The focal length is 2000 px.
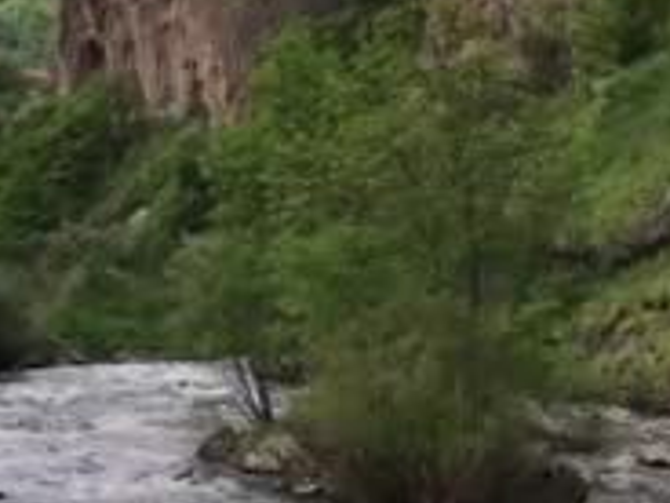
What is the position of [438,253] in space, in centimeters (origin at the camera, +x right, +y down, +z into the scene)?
(143, 3, 2811)

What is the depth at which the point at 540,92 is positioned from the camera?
63498mm

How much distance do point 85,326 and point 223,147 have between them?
31328mm

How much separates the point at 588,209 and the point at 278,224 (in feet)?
55.9

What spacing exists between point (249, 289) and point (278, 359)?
1266mm

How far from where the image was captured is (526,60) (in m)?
66.1

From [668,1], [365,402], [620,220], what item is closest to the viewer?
[365,402]

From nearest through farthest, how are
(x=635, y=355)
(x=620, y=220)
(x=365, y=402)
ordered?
(x=365, y=402) → (x=635, y=355) → (x=620, y=220)

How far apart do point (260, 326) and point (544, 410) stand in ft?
19.0

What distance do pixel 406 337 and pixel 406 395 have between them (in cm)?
92

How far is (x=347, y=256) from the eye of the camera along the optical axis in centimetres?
2841

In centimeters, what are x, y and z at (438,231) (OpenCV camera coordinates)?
(143, -27, 2812)

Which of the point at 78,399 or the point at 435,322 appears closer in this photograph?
the point at 435,322

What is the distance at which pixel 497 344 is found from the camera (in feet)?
84.2

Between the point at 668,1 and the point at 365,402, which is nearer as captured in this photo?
the point at 365,402

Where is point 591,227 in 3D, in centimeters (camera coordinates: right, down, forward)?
(591, -53, 4719)

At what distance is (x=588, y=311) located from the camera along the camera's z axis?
142ft

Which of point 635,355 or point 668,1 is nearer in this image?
point 635,355

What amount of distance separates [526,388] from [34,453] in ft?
41.3

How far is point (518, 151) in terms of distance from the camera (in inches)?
1144

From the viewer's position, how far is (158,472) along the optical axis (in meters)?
31.9

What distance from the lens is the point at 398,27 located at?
36.8 metres

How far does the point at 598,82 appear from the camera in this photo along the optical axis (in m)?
56.5
